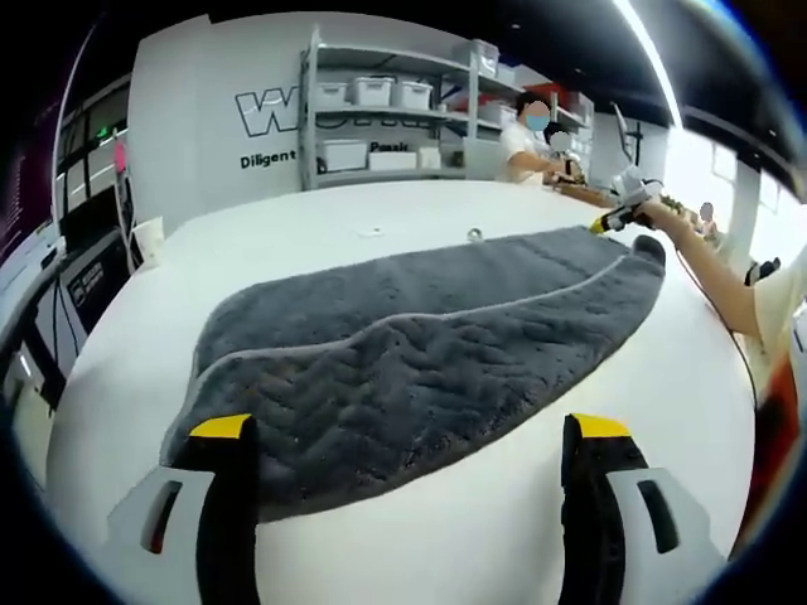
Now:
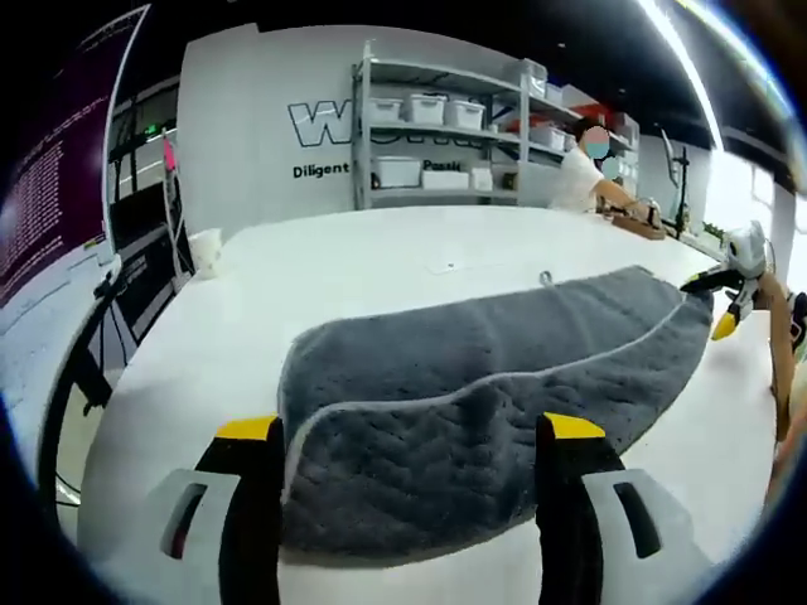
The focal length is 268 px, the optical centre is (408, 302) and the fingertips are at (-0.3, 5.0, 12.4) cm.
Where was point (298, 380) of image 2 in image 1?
[209, 338]
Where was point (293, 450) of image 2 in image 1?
[189, 397]
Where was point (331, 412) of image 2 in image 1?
[229, 360]
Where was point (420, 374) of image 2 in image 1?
[323, 323]
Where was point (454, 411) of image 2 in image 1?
[351, 355]
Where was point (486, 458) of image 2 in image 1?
[367, 396]
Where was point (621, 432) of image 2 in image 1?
[546, 373]
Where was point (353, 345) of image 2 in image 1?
[265, 303]
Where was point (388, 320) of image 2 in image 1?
[303, 278]
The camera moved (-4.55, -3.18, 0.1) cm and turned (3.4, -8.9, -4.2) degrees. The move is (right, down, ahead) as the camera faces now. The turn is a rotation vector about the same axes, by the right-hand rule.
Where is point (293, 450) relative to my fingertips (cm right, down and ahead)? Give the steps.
Same point in image 1: (189, 397)
Lens distortion: too large to triangulate
Depth ~ 13.1 cm
Right of the camera ~ -6.9 cm
Down from the camera ~ 8.8 cm
Offset = (right, down, depth) - fingertips = (-6.9, 8.8, 13.1) - (-0.3, 5.0, 12.4) = (-6.6, 3.8, 0.7) cm
Between the fingers? no
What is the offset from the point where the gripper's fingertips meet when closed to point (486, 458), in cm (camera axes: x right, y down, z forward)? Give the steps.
Same point in image 1: (367, 396)
Lens distortion: too large to triangulate
Depth ~ 13.3 cm
Right of the camera ~ 4.5 cm
Down from the camera ~ 9.1 cm
Offset = (right, down, depth) - fingertips = (4.5, 9.1, 13.3) - (-0.3, 5.0, 12.4) = (4.8, 4.1, 0.9) cm
Between the fingers? no
